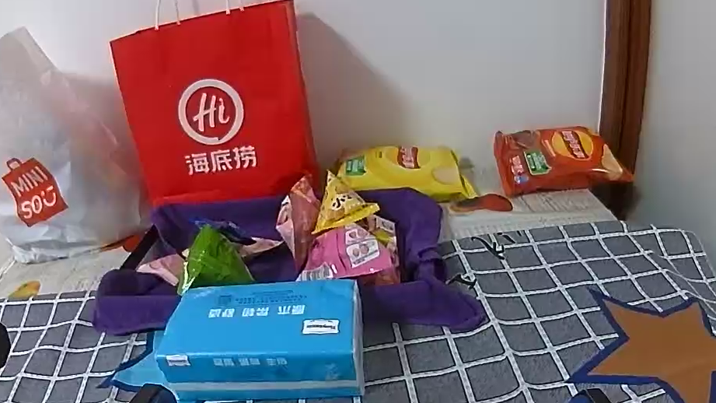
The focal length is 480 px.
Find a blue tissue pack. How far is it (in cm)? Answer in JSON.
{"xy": [267, 341], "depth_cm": 33.4}
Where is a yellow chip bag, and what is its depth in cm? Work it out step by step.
Pixel: (410, 170)
Edge pixels: (332, 172), (465, 176)
Apparent size = √((465 - 332)² + (176 - 172)²) = 133 px
True size ≈ 17.5 cm
Depth = focal length × true size / apparent size = 480 × 17.5 / 133 = 63.2 cm
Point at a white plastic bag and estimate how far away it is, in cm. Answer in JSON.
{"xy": [37, 147], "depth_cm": 48.2}
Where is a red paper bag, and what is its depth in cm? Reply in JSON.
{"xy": [216, 108], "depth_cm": 53.8}
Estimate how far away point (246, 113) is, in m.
0.543
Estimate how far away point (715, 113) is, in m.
0.458
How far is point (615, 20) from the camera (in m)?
0.579
